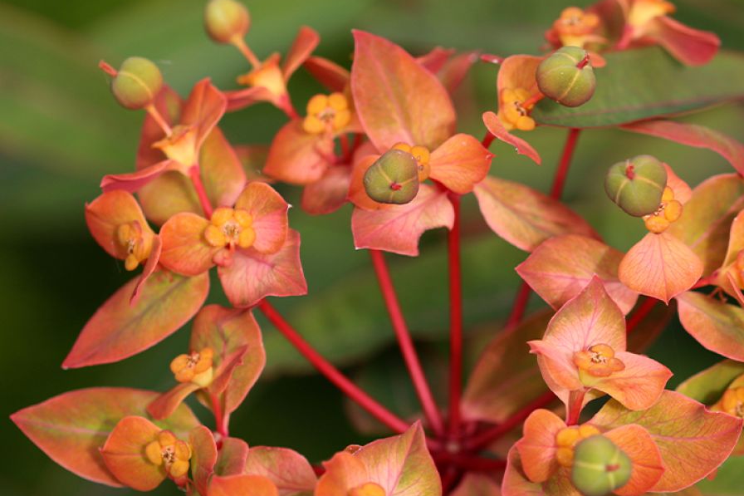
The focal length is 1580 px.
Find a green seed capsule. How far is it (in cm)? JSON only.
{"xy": [599, 467], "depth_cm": 11.2}
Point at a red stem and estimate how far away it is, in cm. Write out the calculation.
Pixel: (456, 321)
Edges: (452, 192), (456, 437)
Apparent size = √((456 − 452)² + (437 − 192)²) = 245 px
Physical size ≈ 2.2 cm
Distance = focal length × physical size ÷ apparent size = 1580 × 2.2 ÷ 245 = 14.2 cm
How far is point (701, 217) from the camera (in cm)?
13.2
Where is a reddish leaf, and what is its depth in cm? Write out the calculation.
Pixel: (89, 425)
Edges: (26, 434), (190, 410)
Apparent size = √((190 − 26)² + (434 − 410)²) = 166 px
Physical size ≈ 1.4 cm
Distance = focal length × physical size ÷ apparent size = 1580 × 1.4 ÷ 166 = 13.3 cm
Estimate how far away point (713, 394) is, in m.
0.131
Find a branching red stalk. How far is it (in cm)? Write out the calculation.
Pixel: (405, 342)
Edges: (374, 250), (439, 434)
Apparent size = √((439 − 374)² + (434 − 250)²) = 195 px
Physical size ≈ 1.7 cm
Distance = focal length × physical size ÷ apparent size = 1580 × 1.7 ÷ 195 = 13.8 cm
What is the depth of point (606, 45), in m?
0.143
